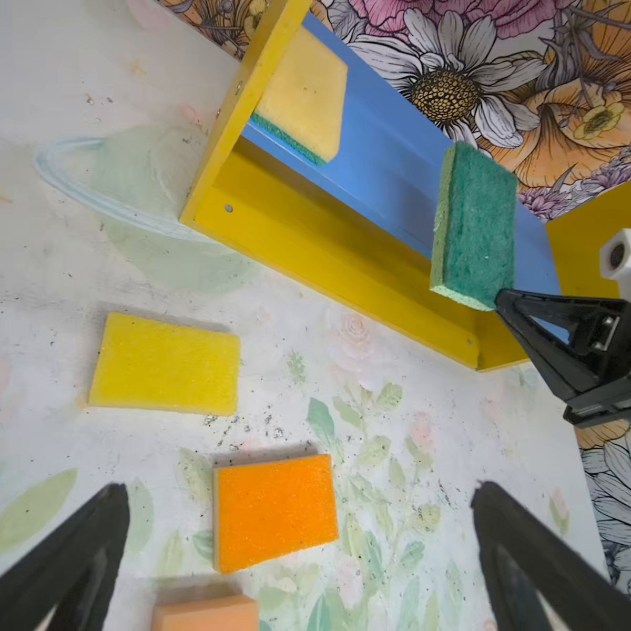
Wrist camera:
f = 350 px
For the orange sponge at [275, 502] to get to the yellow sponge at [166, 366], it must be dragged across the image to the left.
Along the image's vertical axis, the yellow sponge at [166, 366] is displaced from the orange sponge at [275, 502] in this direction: up.
